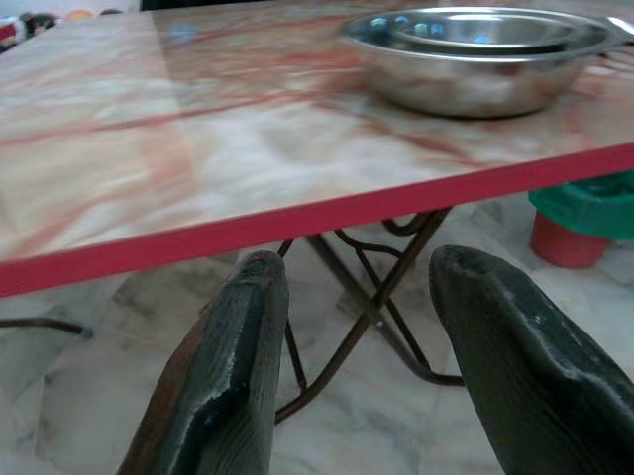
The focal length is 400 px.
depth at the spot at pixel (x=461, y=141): 0.221 meters
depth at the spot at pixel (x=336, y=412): 0.890 meters
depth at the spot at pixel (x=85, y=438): 0.878 meters
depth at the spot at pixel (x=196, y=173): 0.203 meters
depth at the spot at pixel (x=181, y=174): 0.204 meters
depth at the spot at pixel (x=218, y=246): 0.181 meters
